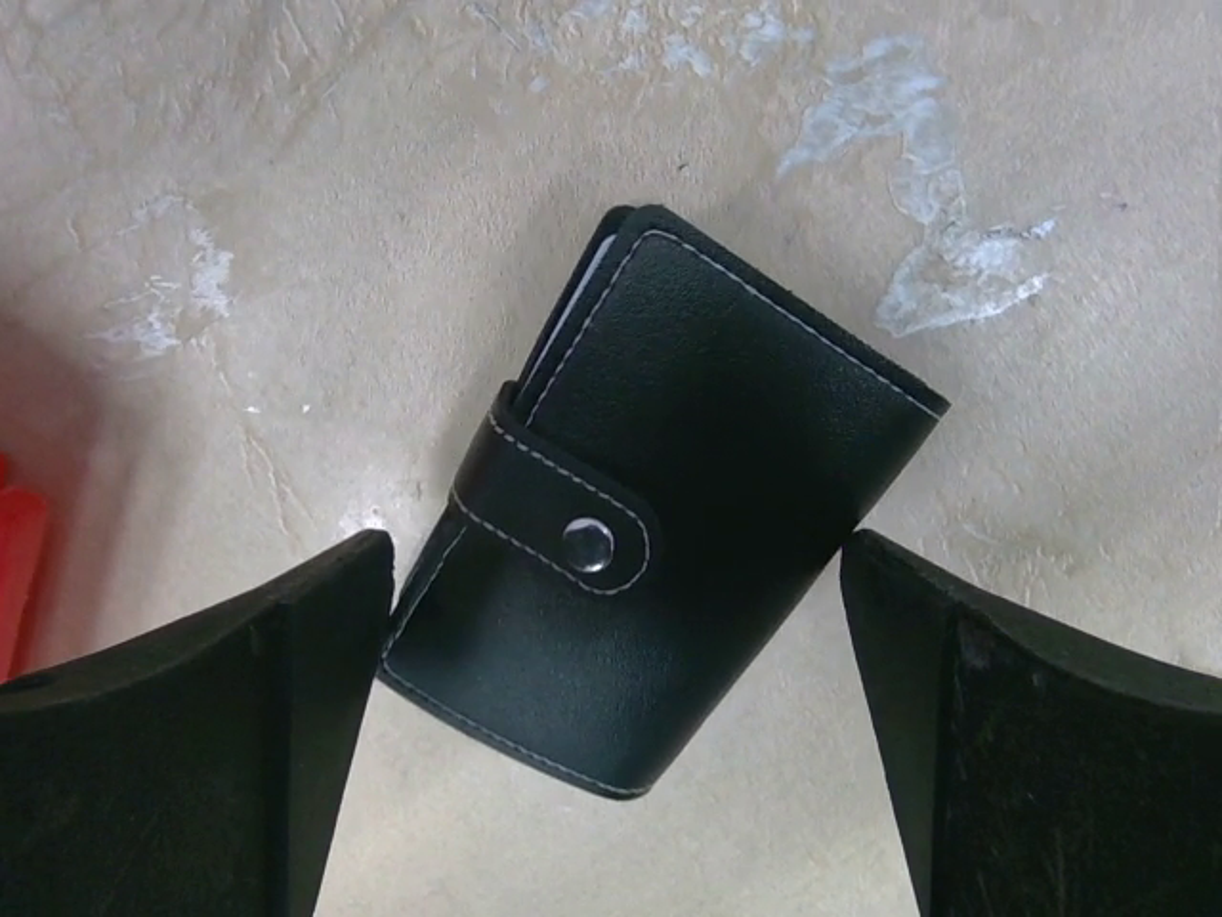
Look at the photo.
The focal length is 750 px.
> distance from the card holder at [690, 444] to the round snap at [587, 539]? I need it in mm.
It's about 25 mm.
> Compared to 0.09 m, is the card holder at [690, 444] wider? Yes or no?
No
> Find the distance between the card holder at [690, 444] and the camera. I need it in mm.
Around 130 mm.
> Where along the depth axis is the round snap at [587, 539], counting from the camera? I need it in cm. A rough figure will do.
Roughly 13 cm from the viewpoint.
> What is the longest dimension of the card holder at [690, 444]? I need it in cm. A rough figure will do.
It measures roughly 10 cm.
